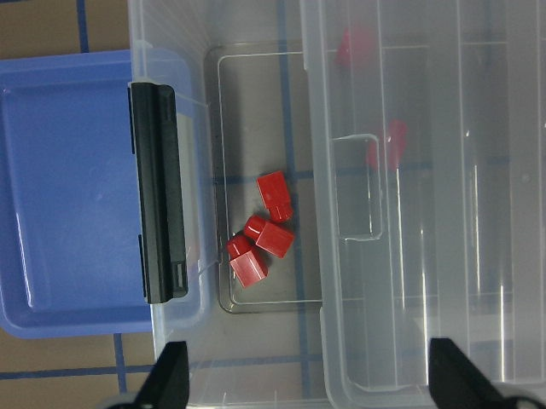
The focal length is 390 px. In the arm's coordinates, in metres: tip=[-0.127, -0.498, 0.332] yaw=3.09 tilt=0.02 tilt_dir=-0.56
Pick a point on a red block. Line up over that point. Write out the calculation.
Red block: at (270, 236)
Spot straight below the gripper: (289, 229)
Offset right in the picture ≈ -0.023 m
Offset up in the picture ≈ -0.007 m
Picture right, in the arm's axes = (cos(yaw), sin(yaw)) = (cos(3.09), sin(3.09)) = (-0.999, 0.052)
Picture up, in the arm's axes = (-sin(yaw), cos(yaw)) = (-0.052, -0.999)
Move = offset right · picture right + offset up · picture up = -0.023 · (-0.999, 0.052) + (-0.007) · (-0.052, -0.999) = (0.023, 0.006) m
New position = tip + move = (-0.127, -0.498) + (0.023, 0.006) = (-0.104, -0.492) m
Length of the move = √(0.023² + 0.006²) = 0.024 m
Already lined up (within 0.02 m)? 0.024 ≥ 0.02, so no
